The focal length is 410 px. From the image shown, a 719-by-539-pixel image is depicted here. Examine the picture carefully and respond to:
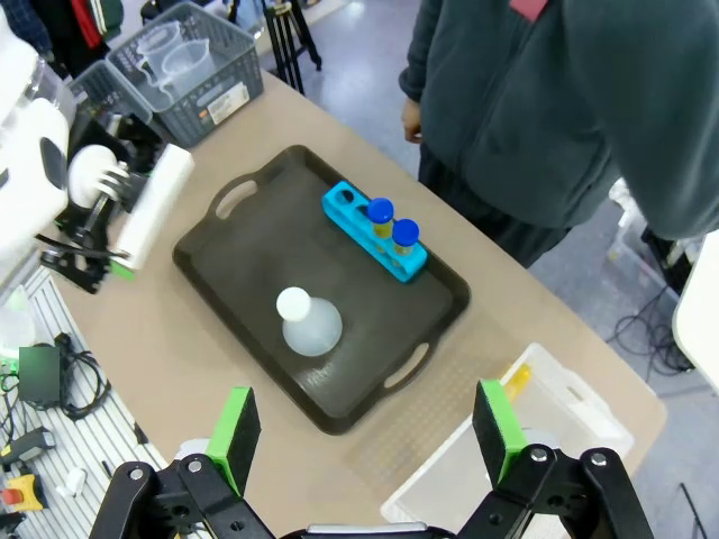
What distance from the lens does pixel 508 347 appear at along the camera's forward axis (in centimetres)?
56.1

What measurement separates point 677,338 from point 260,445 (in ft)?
2.347

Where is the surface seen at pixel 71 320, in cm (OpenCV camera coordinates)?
(-63.5, 9.5, 73.8)

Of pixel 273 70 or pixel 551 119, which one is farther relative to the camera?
pixel 273 70

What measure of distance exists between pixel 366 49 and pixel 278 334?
6.313 ft

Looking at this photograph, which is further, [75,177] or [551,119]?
[551,119]

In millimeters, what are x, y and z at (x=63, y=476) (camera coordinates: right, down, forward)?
(-635, 427, 631)

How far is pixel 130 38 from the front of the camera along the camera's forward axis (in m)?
0.666

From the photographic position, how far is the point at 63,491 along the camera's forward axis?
576 millimetres

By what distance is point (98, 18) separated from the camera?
111.5cm

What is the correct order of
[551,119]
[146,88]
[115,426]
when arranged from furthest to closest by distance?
[146,88], [115,426], [551,119]

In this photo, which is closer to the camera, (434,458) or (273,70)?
(434,458)

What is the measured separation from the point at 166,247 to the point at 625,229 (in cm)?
164.2

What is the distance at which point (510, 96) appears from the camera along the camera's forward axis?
0.437 m

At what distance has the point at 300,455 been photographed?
0.526 meters

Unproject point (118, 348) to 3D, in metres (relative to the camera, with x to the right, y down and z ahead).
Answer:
(-0.399, 0.118, 0.586)

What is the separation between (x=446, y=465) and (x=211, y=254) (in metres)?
0.477

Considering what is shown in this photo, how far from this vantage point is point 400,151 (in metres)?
1.743

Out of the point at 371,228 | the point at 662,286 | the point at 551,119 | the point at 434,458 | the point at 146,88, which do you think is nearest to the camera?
the point at 551,119

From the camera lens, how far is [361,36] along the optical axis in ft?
6.627

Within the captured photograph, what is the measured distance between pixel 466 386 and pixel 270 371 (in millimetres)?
273

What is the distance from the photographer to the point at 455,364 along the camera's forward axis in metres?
0.558

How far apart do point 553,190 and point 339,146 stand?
365 mm
